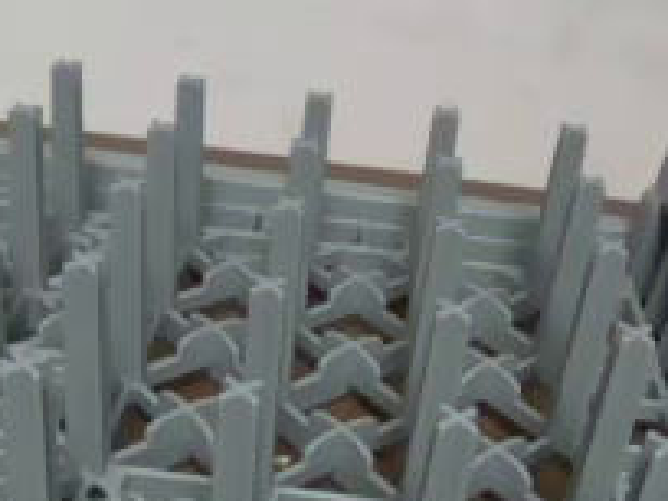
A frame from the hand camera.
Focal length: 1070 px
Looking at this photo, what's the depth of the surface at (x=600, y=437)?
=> 315mm
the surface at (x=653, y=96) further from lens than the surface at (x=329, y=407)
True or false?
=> True
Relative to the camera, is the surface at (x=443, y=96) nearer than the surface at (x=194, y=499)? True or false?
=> False
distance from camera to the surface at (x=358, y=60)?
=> 597mm
